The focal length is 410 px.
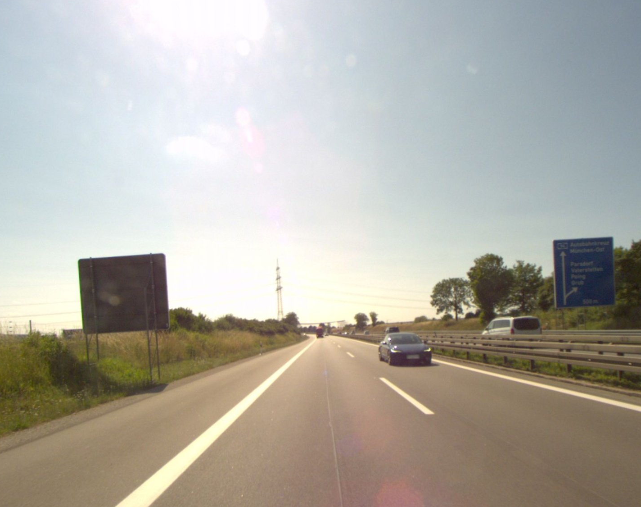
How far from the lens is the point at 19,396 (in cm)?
1009

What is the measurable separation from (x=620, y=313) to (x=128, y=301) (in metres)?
37.2

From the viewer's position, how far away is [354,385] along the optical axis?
39.4 feet

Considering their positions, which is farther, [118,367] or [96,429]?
[118,367]

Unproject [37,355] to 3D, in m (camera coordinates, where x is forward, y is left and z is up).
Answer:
(12.59, 9.06, -3.25)

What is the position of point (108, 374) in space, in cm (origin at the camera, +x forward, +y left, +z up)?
(1460, 794, -450)

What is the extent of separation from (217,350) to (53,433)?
2310cm

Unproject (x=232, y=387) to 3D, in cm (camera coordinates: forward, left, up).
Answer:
(1216, 278, -418)

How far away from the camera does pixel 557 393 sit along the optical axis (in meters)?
9.37

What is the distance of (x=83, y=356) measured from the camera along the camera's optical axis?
1620cm

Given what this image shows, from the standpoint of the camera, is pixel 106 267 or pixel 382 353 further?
pixel 382 353

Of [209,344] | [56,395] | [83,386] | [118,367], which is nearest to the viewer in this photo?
[56,395]

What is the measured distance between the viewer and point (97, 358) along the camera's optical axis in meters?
16.2

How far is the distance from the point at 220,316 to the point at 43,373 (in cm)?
4371

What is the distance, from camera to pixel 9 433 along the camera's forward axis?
24.2ft

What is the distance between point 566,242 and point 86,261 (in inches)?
1453

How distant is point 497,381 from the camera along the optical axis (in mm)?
11947

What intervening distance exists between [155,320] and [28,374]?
5.12 m

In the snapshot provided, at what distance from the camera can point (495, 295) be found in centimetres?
5685

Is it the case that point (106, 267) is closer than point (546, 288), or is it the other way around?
point (106, 267)

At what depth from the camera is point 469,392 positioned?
994 cm

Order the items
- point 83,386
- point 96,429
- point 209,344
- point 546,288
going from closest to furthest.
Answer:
point 96,429
point 83,386
point 209,344
point 546,288

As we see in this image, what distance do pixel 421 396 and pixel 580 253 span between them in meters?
33.9
